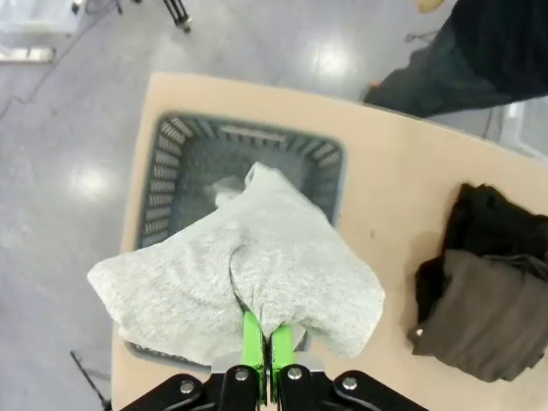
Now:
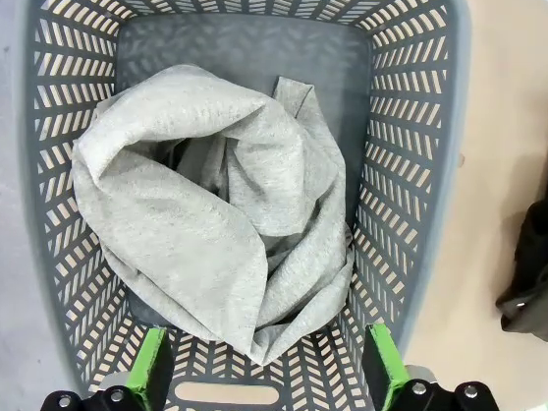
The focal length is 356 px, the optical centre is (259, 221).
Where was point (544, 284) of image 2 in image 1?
[431, 313]
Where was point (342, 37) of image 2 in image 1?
[301, 161]
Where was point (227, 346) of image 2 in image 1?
hidden
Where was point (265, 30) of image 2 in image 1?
[262, 155]
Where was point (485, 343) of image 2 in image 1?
[403, 370]
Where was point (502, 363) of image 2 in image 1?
[421, 391]
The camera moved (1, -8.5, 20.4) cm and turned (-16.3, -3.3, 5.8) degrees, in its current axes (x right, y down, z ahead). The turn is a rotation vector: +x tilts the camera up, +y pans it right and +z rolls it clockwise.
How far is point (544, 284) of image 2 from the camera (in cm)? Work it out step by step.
Match in image 1: (431, 313)
Lens distortion: too large to triangulate
Depth ≈ 25.5 cm
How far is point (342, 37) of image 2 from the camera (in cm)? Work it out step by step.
Match in image 1: (301, 161)
Lens distortion: too large to triangulate
Depth ≈ 24.4 cm
